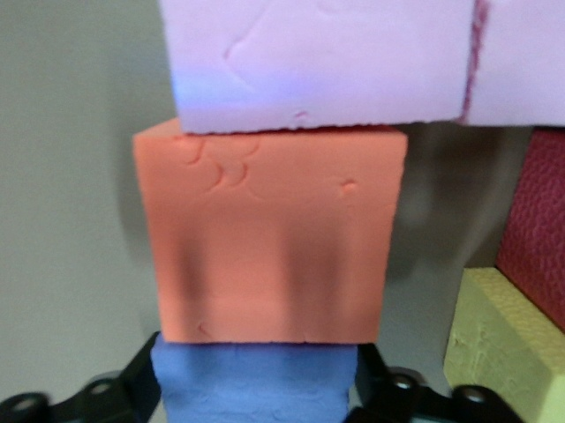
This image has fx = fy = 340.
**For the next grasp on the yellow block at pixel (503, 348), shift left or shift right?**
right

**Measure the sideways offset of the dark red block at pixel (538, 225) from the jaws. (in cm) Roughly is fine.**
10 centimetres right

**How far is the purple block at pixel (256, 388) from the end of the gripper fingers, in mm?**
approx. 53 millimetres

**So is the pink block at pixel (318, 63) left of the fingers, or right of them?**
right

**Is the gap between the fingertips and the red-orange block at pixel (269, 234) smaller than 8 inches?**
yes

